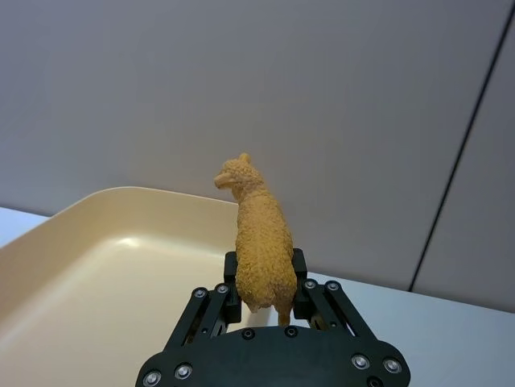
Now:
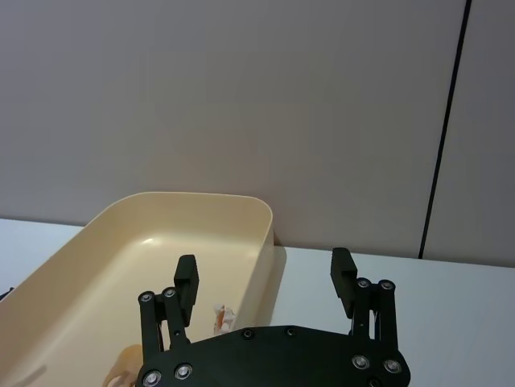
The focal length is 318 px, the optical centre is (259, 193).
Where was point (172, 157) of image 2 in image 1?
[172, 153]
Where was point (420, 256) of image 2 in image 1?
[410, 289]
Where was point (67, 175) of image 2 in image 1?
[42, 155]
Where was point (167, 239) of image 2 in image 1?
[146, 241]
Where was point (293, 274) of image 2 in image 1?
hidden
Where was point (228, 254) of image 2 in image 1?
[213, 265]
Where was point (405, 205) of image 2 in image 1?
[403, 236]
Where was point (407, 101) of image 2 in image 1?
[423, 134]
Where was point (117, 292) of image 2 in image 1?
[84, 292]
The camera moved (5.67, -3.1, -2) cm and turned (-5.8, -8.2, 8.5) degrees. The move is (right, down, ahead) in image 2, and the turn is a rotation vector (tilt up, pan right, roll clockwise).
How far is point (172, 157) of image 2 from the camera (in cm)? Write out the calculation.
In image 1: (172, 153)
Lens distortion: small
With the camera's turn undone = (172, 153) rotated by (5.8, 8.2, -8.5) degrees = (211, 131)
Parallax in x = 211 - 172 = 39 px
Pixels from centre = 211 - 259 = -48 px
Depth = (focal length * move right - pixels from centre * move ahead) / parallax = (318 * 5.67 - (-48) * (-2)) / 39 = (1803.06 - 96) / 39 = 1707.06 / 39 = 43.8 cm
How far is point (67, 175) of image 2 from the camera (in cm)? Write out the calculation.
In image 1: (42, 155)
Lens distortion: small
With the camera's turn undone = (42, 155) rotated by (5.8, 8.2, -8.5) degrees = (96, 154)
Parallax in x = 96 - 67 = 29 px
Pixels from centre = 96 - 259 = -163 px
Depth = (focal length * move right - pixels from centre * move ahead) / parallax = (318 * 5.67 - (-163) * (-2)) / 29 = (1803.06 - 326) / 29 = 1477.06 / 29 = 50.9 cm
